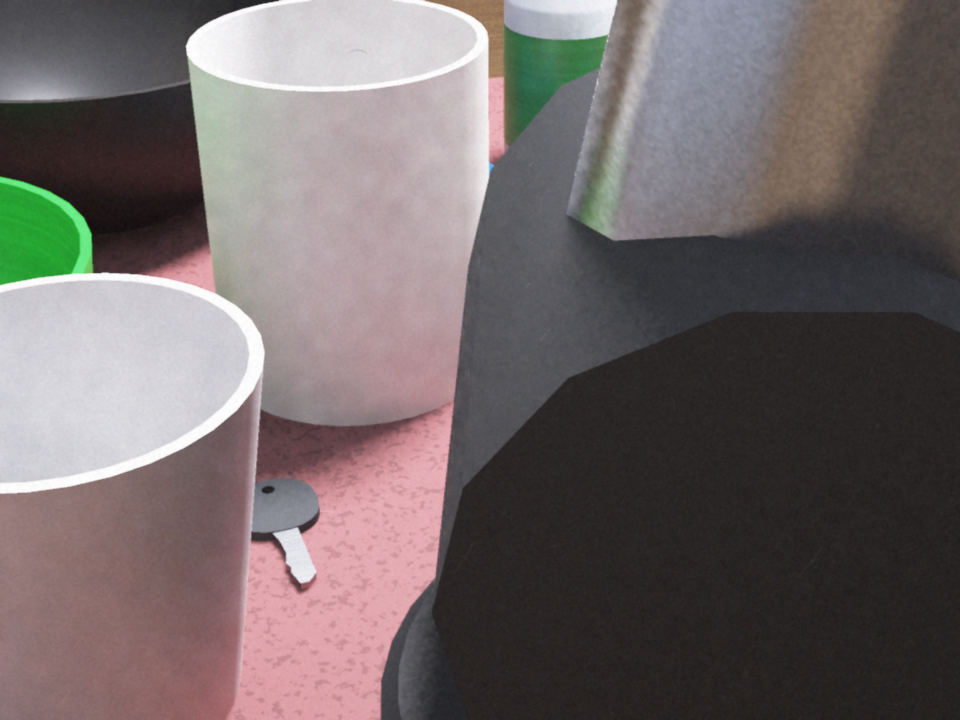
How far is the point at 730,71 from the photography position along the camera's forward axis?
0.672 feet

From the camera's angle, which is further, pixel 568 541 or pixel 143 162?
pixel 143 162

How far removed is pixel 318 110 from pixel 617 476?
0.220m

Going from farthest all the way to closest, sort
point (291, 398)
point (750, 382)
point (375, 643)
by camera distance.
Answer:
point (291, 398) → point (375, 643) → point (750, 382)

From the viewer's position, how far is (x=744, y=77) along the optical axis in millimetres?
203

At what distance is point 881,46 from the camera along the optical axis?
7.61 inches

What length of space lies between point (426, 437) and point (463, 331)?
0.160 m

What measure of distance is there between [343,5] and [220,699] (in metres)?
0.241

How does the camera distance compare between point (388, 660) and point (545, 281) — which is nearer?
point (545, 281)

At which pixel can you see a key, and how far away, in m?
(286,522), 0.405 m

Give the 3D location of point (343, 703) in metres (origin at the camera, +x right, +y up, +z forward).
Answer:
(-0.033, -0.084, 0.348)

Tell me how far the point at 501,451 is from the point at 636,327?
26mm

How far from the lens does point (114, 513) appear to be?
10.93 inches

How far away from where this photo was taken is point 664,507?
0.691 ft

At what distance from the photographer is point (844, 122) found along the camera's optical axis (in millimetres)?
199

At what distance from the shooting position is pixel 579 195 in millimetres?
241

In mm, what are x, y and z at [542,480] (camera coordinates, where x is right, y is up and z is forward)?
(9, -18, 209)

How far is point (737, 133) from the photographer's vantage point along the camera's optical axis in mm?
207
